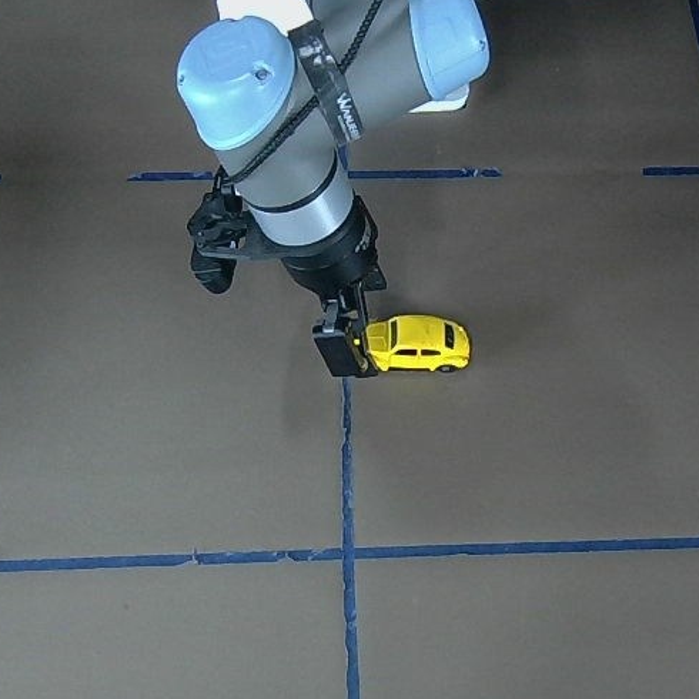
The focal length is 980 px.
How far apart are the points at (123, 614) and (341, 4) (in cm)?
49.5
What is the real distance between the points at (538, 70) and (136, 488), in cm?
61.5
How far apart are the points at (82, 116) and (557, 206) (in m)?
0.495
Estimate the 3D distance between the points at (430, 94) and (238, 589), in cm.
42.0
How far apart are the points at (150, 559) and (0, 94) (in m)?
0.537
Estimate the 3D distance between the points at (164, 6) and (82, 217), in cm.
28.3
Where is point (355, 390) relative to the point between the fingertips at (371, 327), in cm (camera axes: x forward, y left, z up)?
0.2, 1.4, -5.7
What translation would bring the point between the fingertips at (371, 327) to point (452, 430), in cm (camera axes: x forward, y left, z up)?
-0.8, -7.3, -9.3
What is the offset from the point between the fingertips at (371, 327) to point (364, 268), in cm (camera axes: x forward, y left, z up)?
-11.5, 0.0, 3.3
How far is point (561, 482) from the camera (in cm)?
87.1
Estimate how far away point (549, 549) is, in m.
0.846
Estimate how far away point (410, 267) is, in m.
0.952
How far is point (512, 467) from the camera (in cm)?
87.1
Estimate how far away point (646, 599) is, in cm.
83.0
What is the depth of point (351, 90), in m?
0.625
